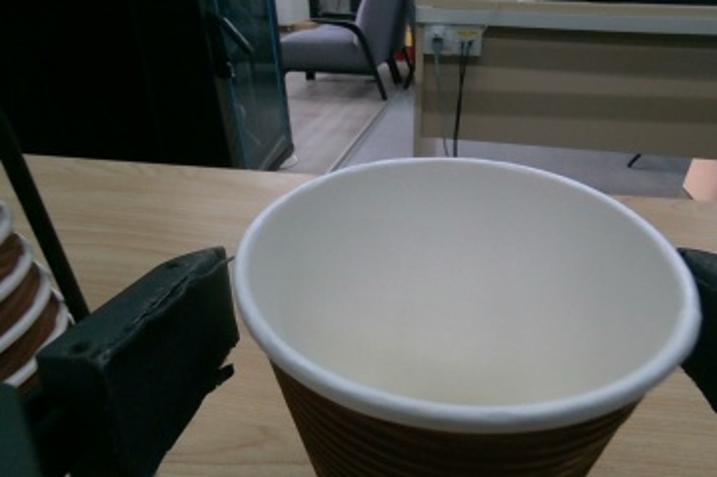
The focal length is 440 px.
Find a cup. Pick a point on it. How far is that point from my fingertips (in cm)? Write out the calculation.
Where the fingertips would meet: pixel (444, 262), depth ≈ 11.2 cm
Cup: pixel (468, 328), depth ≈ 11.6 cm
Ahead = object depth − fingertip depth = 11.6 − 11.2 = 0.4 cm
Right of the fingertips ≈ 0.7 cm
Down from the fingertips ≈ 1.8 cm
Total distance = √(ahead² + right² + down²) = √(0.4² + 0.7² + 1.8²) = 2.0 cm
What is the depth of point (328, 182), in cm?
11.2
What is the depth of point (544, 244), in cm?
11.8
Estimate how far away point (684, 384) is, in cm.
19.4
